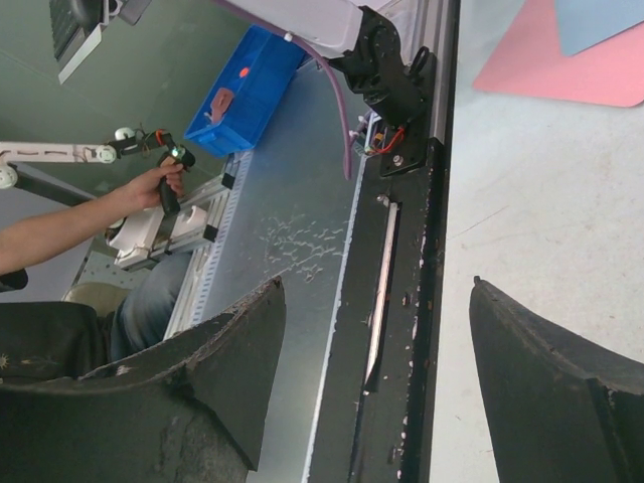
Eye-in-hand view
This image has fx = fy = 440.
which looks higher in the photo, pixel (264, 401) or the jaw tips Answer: The jaw tips are higher in the photo.
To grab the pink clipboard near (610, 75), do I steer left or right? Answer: The lateral correction needed for the pink clipboard near (610, 75) is to the right.
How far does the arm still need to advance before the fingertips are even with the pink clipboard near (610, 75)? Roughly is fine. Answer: Measured along the approach axis, the fingertips are short of the pink clipboard near (610, 75) by 12 in.
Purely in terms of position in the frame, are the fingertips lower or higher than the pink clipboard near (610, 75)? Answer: The fingertips are lower in the frame.
